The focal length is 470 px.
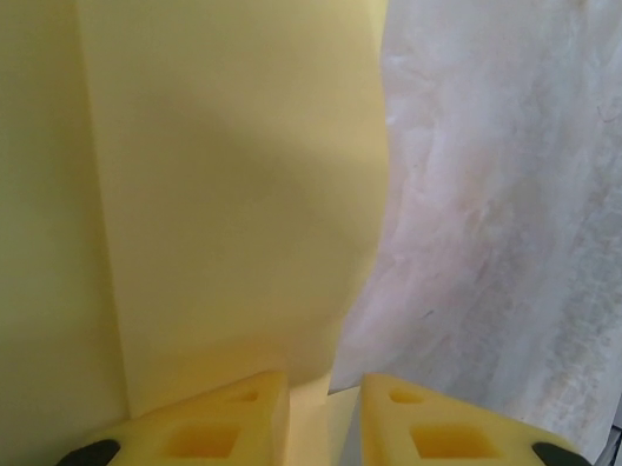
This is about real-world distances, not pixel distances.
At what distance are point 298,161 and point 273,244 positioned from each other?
0.01 m

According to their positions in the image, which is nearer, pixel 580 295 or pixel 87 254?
pixel 87 254

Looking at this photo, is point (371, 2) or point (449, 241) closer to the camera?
point (371, 2)

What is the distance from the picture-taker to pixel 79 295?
6.1 centimetres

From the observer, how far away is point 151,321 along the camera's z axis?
0.07 m

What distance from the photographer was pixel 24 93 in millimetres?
51

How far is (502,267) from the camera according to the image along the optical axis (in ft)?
0.54

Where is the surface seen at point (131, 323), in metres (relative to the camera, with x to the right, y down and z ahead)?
(-0.026, 0.013, 0.067)

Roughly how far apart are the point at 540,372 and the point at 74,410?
0.761ft

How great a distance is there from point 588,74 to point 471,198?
0.09m

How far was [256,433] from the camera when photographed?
0.07m

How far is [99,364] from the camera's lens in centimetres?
6.5

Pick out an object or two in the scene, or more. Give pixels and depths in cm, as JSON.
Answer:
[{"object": "paper", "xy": [223, 173], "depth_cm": 7.2}]

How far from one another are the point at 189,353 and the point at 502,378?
0.533 feet

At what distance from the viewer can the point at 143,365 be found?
0.07 metres

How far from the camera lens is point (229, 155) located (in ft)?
0.23

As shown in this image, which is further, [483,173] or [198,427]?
[483,173]

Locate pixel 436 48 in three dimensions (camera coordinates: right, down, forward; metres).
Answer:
(0.029, -0.042, 0.104)
